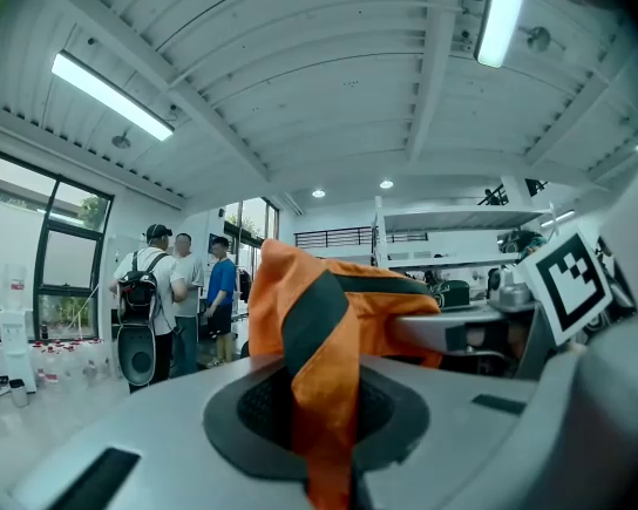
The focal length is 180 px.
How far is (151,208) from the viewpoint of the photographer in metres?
2.386

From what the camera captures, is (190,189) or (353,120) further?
(190,189)

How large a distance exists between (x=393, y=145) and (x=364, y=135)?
0.454 meters

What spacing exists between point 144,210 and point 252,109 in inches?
102.44

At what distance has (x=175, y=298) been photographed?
1.239 meters

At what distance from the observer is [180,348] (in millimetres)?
1742

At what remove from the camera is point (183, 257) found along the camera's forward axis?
1901mm

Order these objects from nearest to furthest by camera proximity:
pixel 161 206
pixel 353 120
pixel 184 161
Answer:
1. pixel 353 120
2. pixel 184 161
3. pixel 161 206

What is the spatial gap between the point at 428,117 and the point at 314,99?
3.663 ft

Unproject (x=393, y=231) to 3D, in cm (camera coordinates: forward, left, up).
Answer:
(210.1, -91.0, 28.9)

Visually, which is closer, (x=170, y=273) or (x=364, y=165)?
(x=170, y=273)

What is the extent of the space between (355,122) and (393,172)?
86.9 centimetres

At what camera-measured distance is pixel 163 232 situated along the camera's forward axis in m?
1.286

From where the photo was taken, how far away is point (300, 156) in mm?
2266

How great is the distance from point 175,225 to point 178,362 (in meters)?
2.559

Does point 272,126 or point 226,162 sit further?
point 226,162

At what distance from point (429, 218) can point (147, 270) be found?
2594 millimetres

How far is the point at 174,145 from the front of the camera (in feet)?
5.493

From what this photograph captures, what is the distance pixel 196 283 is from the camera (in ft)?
6.165

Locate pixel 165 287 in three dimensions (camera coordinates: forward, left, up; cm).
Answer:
(116.0, 126.6, -26.7)

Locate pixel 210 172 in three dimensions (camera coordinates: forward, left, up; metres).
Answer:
(2.371, 1.680, 1.317)

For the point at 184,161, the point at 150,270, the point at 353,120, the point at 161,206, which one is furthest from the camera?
the point at 161,206

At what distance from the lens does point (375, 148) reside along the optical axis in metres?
2.133
